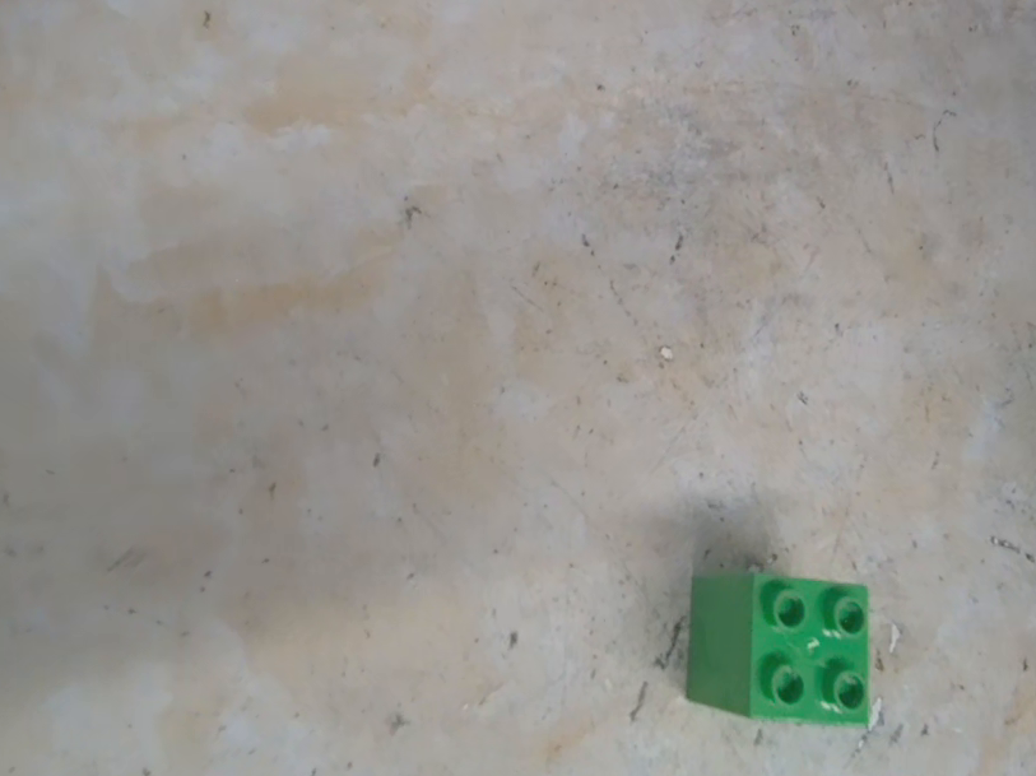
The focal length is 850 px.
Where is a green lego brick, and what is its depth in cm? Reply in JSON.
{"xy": [777, 632], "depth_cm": 20.4}
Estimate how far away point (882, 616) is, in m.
0.25
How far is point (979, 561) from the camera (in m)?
0.26
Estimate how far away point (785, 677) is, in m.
0.20
